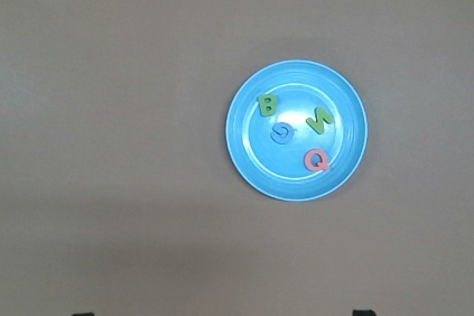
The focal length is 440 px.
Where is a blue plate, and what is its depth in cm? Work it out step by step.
Position in the image: (296, 128)
Edges: (226, 131), (368, 131)
Size in the image = 368 − 226 = 142 px
Physical size ≈ 19.8 cm
Distance = focal length × physical size ÷ size in the image = 440 × 19.8 ÷ 142 = 61.4 cm
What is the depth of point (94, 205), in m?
0.635
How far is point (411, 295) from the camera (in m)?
0.634
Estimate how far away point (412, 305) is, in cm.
63.4
